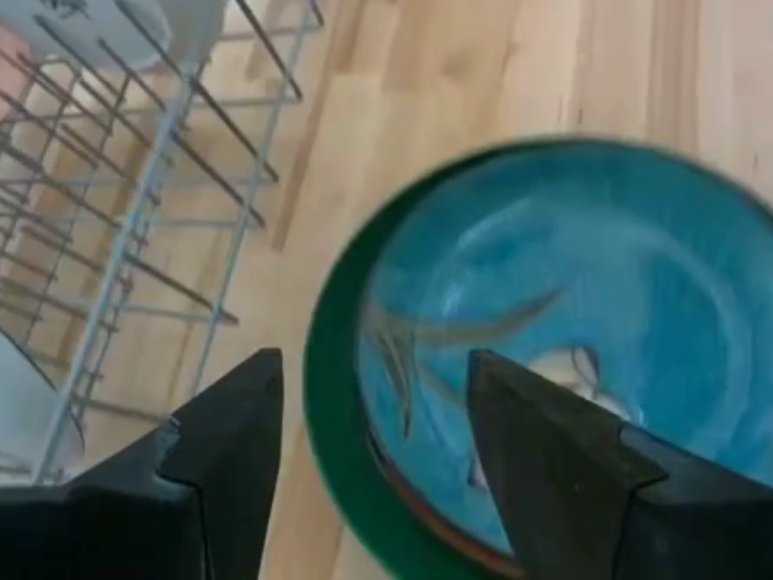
<question>How far is the fingertip position from the blue plate at column 588, row 260?</question>
<answer>approx. 222 millimeters</answer>
